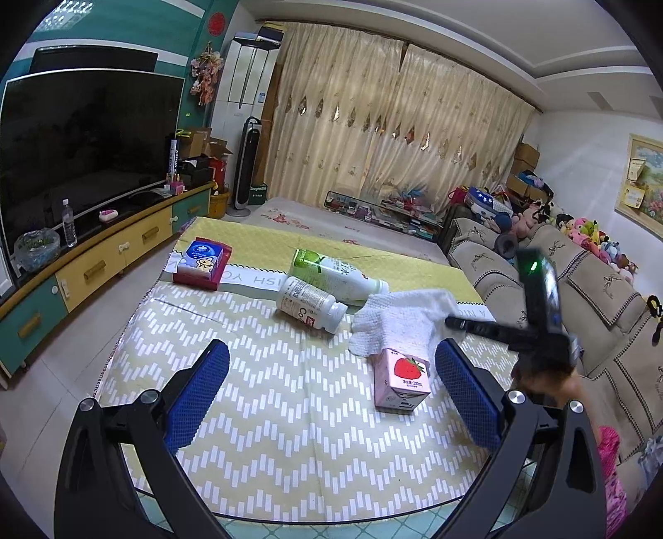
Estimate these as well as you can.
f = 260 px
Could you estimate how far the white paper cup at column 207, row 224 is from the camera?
Not in this picture.

Does this frame include the pink strawberry-print drink carton?
Yes.

How far back from the lens is pixel column 253, row 149?
83.0 inches.

Which has more distance from the camera: pixel column 125, row 242 or pixel column 210, row 96?
Pixel column 210, row 96.

